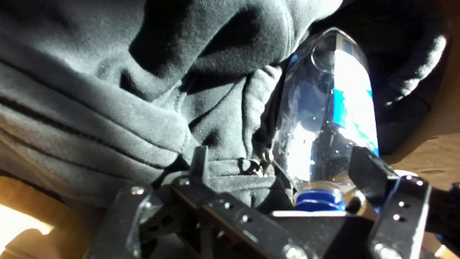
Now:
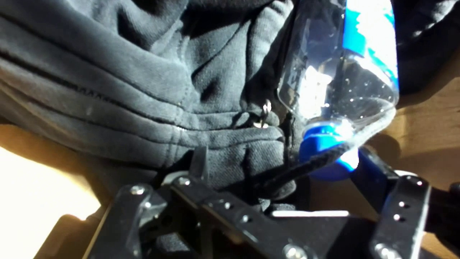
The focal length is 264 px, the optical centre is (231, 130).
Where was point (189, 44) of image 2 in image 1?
[185, 100]
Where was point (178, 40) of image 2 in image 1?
[175, 95]
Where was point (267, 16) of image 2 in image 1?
[261, 77]
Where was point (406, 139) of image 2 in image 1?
hidden
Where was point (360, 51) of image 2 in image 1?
[340, 123]
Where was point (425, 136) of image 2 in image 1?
hidden
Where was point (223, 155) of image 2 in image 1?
hidden
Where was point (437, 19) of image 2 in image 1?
[405, 93]
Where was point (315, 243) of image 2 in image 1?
on the gripper
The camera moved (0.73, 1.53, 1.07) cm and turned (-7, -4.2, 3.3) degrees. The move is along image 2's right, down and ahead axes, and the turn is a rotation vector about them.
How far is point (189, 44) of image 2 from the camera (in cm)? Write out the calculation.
In image 1: (185, 100)
Lens distortion: small
Without the rotation = (185, 100) rotated by (7, 4.2, -3.3) degrees = (201, 69)
Parallax in y = 69 - 44 = 25 px
Pixels from centre = 69 - 130 = -61 px
Depth = (focal length * move down - pixels from centre * move ahead) / parallax = (264 * 1.53 - (-61) * 1.07) / 25 = (403.92 - (-65.27)) / 25 = 469.19 / 25 = 18.8 cm
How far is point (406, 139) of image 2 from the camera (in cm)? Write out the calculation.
In image 1: hidden, so can't triangulate
Depth by eye: about 19.4 cm
